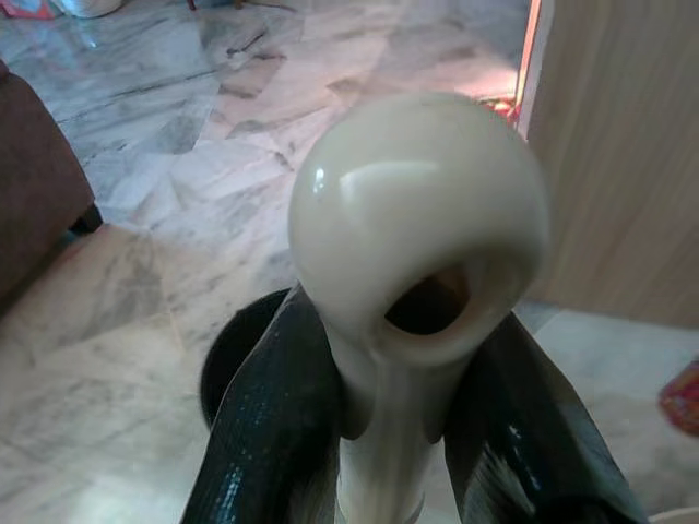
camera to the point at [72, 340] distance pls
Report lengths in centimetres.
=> 104.3 cm
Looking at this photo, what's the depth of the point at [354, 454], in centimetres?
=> 8.6 cm
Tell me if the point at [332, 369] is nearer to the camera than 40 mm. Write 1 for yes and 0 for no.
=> 0
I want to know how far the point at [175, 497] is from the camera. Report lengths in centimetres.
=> 80.4 cm
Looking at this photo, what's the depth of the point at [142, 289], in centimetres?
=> 112.1 cm
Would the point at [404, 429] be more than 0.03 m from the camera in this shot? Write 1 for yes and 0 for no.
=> 1
